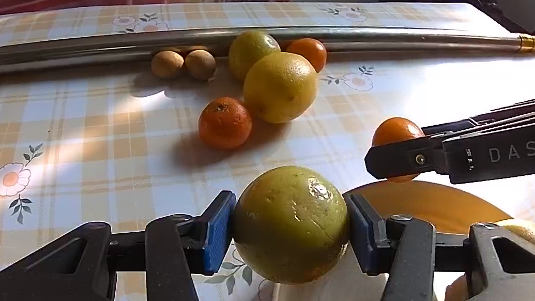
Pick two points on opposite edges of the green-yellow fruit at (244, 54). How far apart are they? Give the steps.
Actual size ≈ 4.6 cm
Endpoints: (228, 68), (269, 35)
Apparent size = √((269 - 228)² + (68 - 35)²) = 53 px
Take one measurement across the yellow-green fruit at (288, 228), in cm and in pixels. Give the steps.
Actual size ≈ 4.1 cm
Endpoints: (256, 272), (325, 179)
Apparent size = √((325 - 256)² + (272 - 179)²) = 116 px
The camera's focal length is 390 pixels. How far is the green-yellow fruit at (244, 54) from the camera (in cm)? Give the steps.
Distance = focal length · actual size / apparent size = 390 · 4.6 / 53 = 33.8 cm
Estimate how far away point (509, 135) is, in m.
0.133
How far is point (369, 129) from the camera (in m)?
0.332
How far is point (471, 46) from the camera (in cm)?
48.4
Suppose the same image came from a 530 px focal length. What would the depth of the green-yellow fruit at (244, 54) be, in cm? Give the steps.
Distance = focal length · actual size / apparent size = 530 · 4.6 / 53 = 46.0 cm
